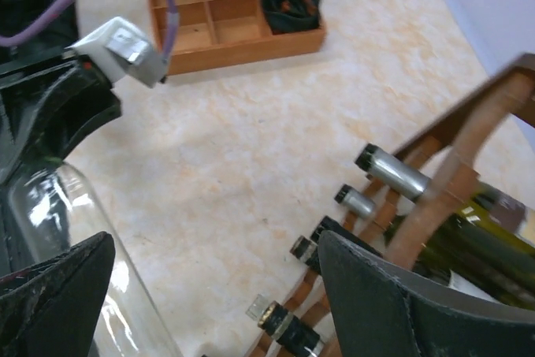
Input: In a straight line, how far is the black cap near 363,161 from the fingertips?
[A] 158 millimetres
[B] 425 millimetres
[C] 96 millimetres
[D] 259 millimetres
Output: [D]
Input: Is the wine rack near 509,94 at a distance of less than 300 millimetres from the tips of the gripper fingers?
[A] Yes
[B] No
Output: [A]
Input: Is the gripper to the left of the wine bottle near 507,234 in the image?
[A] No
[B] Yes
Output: [B]
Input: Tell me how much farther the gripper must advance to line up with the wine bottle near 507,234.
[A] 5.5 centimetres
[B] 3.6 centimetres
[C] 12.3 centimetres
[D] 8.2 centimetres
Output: [D]
